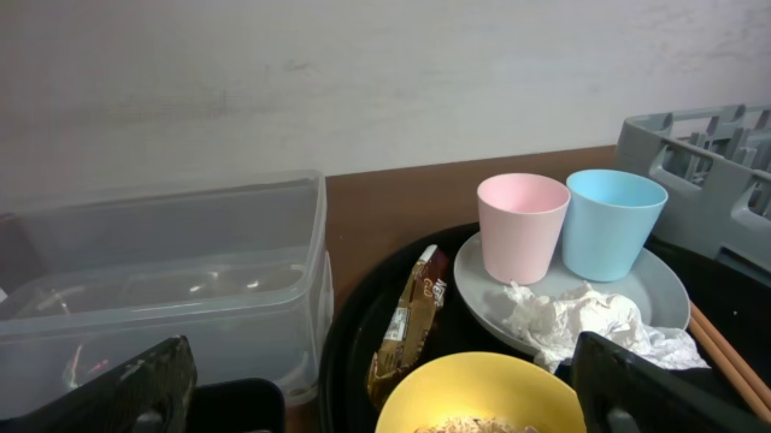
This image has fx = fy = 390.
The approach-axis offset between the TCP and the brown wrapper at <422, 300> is 19 cm.
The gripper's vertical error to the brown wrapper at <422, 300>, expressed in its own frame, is 13 cm down.
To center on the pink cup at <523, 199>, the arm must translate right.
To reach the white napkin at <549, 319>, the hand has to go right.
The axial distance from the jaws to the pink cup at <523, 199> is 26 cm.
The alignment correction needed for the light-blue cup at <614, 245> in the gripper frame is 19 cm to the right and 9 cm down.
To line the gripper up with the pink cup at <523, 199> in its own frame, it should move 12 cm to the right and 7 cm down.
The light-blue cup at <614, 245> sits 29 cm from the gripper's fingertips.
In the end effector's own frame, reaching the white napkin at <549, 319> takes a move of 11 cm to the right, 11 cm down and 14 cm forward.
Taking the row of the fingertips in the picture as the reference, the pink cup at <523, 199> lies above it.
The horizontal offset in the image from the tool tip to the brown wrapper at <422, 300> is 3 cm to the right.
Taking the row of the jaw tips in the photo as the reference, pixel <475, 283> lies above it.
